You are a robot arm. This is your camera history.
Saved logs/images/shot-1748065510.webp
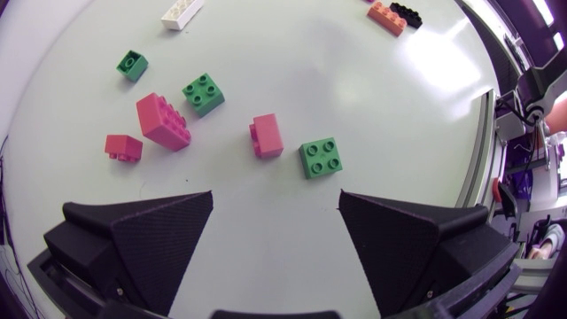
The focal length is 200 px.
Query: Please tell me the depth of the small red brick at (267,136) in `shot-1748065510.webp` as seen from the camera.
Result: 16.4 centimeters
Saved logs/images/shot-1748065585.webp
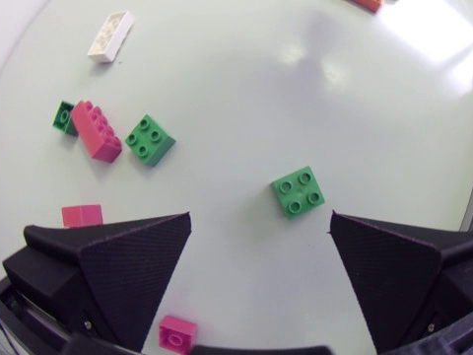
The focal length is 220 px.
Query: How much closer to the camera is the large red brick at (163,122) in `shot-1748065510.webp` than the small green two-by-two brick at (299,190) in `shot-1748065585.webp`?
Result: 2.9 centimeters
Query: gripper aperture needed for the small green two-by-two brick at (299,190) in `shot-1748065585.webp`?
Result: 3.1 centimeters
